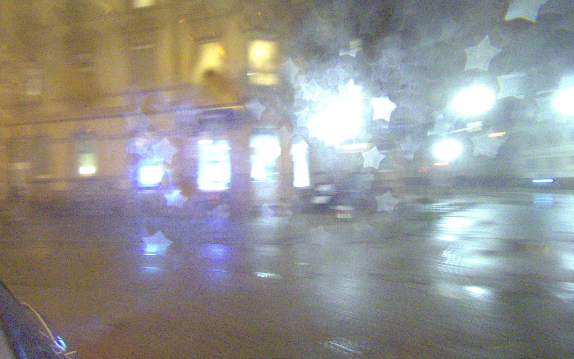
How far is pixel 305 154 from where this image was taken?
49.0ft

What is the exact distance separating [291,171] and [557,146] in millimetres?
40569

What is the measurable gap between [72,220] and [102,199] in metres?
1.43

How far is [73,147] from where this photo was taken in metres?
14.5

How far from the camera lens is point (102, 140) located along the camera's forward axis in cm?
1402

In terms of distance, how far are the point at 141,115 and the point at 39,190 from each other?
21.9 feet

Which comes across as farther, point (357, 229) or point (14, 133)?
point (14, 133)

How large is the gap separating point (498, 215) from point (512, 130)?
48.4 m

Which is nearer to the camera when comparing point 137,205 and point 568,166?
point 137,205

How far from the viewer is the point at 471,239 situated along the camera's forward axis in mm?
7114

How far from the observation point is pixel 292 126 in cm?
1323

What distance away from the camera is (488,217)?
10752 millimetres

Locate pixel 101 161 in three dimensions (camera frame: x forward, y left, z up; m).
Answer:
(14.06, 8.55, 0.80)

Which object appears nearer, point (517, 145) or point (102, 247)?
point (102, 247)

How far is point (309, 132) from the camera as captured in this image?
49.0ft

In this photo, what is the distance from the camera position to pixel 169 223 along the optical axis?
1089 cm

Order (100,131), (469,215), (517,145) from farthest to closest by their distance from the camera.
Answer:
(517,145)
(100,131)
(469,215)

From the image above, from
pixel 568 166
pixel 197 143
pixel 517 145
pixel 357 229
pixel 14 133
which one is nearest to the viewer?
pixel 357 229

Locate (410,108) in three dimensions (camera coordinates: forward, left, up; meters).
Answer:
(9.73, -4.18, 2.22)

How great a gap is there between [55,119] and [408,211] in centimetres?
1627

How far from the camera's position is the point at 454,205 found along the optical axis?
48.8ft

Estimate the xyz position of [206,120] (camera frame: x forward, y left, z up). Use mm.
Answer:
(12116, 3081, 2302)

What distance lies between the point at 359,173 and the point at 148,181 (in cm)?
1251
